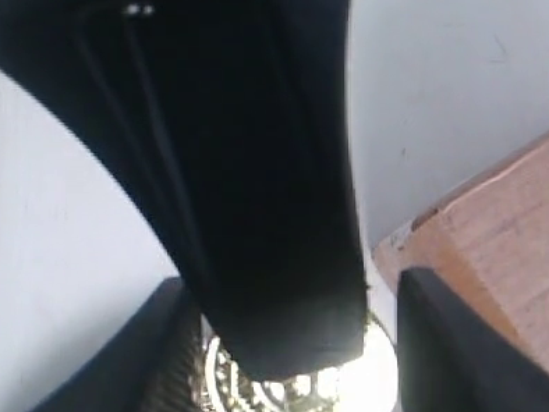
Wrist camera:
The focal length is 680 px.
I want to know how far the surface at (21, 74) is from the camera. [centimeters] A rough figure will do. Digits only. 9
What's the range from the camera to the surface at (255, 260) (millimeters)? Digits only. 101
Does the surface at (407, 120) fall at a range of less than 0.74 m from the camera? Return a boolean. true
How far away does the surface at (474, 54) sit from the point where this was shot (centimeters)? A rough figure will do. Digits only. 35
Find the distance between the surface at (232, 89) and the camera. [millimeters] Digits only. 87
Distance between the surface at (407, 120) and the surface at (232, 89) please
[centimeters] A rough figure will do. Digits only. 26
